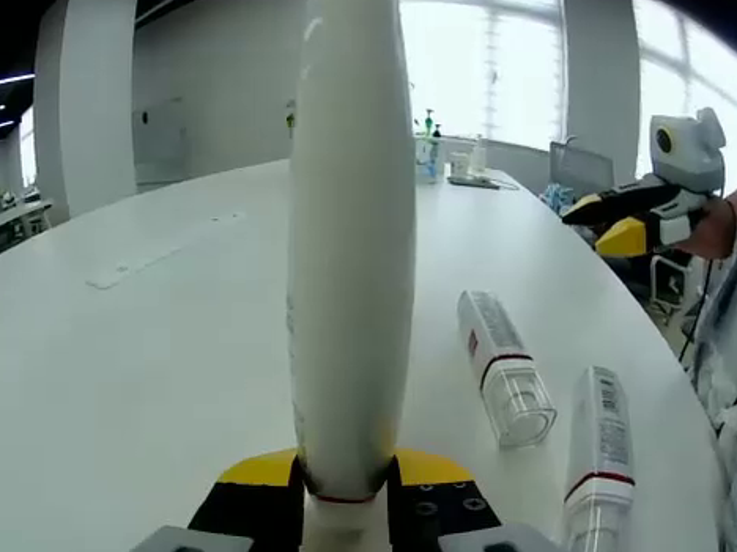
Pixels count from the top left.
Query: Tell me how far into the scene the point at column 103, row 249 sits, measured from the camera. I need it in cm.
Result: 38.0 cm.
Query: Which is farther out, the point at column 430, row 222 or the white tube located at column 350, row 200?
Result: The point at column 430, row 222.
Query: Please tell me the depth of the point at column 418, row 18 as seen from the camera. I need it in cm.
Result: 189.1 cm.
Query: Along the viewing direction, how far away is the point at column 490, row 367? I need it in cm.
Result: 16.6 cm.
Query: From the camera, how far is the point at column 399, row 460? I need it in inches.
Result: 3.5 in.
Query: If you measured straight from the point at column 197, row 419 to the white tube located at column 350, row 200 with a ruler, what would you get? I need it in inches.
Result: 5.9 in.
